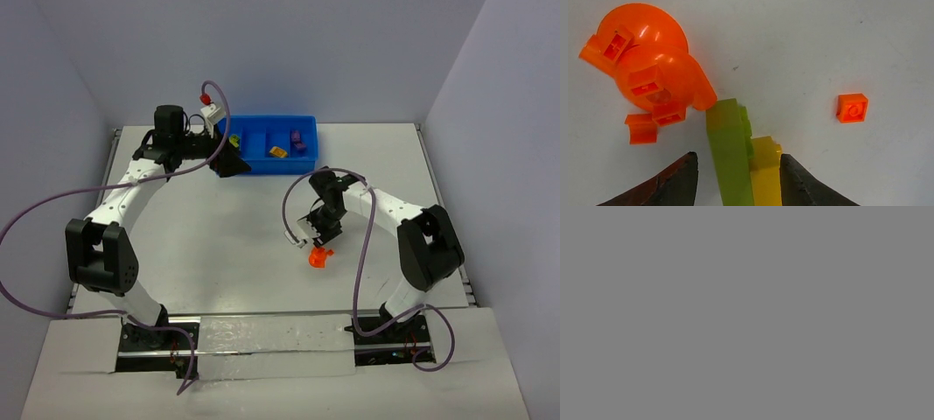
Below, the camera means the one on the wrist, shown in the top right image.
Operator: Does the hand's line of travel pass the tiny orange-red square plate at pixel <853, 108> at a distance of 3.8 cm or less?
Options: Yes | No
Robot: No
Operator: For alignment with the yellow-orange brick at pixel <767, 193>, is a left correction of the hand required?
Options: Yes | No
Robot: No
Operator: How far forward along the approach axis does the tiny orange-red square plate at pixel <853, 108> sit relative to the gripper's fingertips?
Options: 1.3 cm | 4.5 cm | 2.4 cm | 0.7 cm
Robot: 4.5 cm
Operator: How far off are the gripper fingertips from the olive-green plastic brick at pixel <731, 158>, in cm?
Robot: 1.6 cm.
